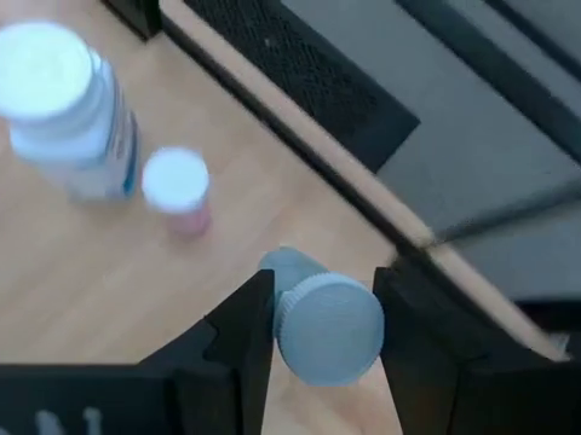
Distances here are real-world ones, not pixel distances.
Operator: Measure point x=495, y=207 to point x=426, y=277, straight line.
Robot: About 45 inches
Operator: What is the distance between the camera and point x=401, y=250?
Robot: About 9 inches
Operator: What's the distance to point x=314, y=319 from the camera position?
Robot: About 4 inches
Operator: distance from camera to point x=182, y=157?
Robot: About 6 inches
